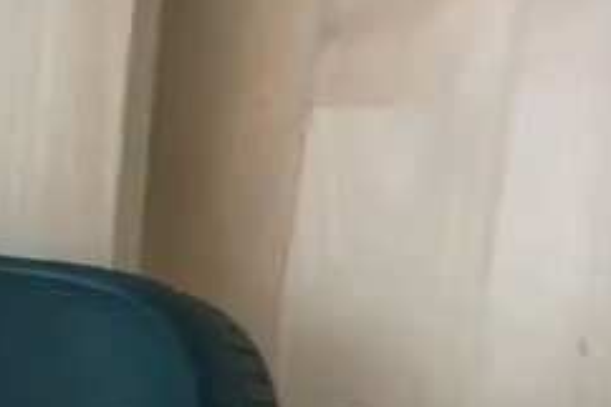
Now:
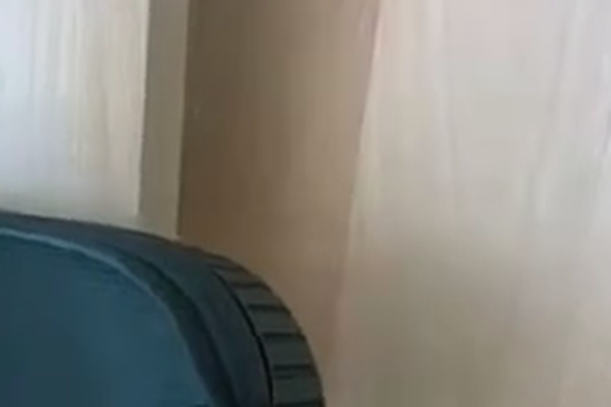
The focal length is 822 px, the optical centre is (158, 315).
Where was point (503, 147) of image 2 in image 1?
[391, 374]
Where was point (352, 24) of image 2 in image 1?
[266, 262]
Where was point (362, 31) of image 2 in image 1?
[275, 269]
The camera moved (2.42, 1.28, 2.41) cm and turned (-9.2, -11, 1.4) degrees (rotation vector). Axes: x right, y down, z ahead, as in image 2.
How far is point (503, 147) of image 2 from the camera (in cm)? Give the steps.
Match in image 1: (391, 374)
Lens distortion: small
With the camera's turn undone = (391, 374) rotated by (9.2, 11, -1.4) degrees = (574, 233)
Shift in y = 233 - 147 = 86 px
Pixels from centre = 233 - 315 = -82 px
Depth = (focal length * move down - pixels from centre * move ahead) / shift = (822 * 1.28 - (-82) * 2.41) / 86 = (1052.16 - (-197.62)) / 86 = 1249.78 / 86 = 14.5 cm
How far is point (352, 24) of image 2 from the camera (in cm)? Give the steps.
Match in image 1: (266, 262)
Lens distortion: small
With the camera's turn undone = (266, 262) rotated by (9.2, 11, -1.4) degrees = (435, 116)
Shift in y = 116 - 24 = 92 px
Pixels from centre = 116 - 315 = -199 px
Depth = (focal length * move down - pixels from centre * move ahead) / shift = (822 * 1.28 - (-199) * 2.41) / 92 = (1052.16 - (-479.59)) / 92 = 1531.75 / 92 = 16.6 cm
